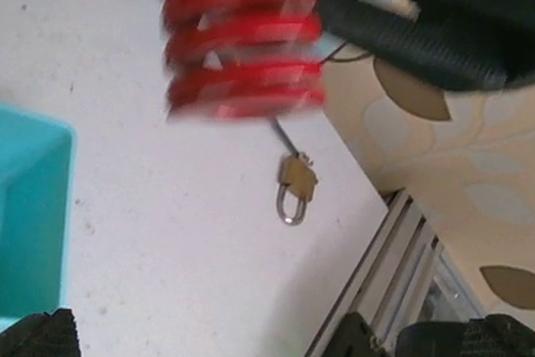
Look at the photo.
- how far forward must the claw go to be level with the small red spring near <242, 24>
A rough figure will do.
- 2 cm or so.
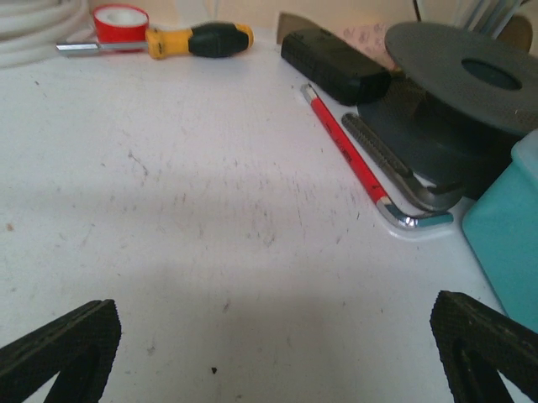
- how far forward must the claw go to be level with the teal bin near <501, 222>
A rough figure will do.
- 11 cm or so.
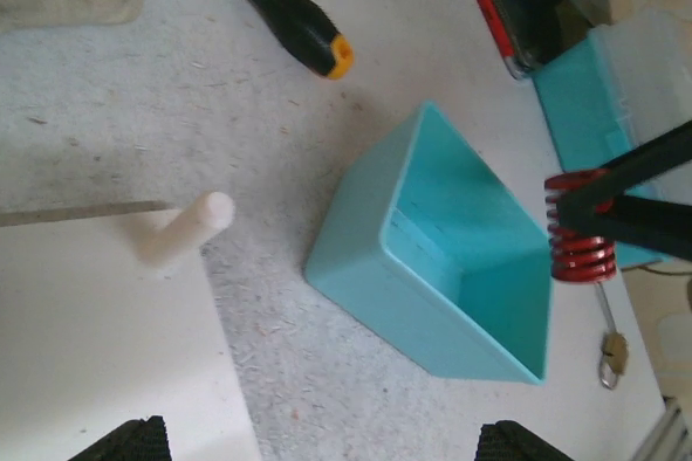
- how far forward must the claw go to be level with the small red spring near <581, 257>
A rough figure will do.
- 12 cm or so.
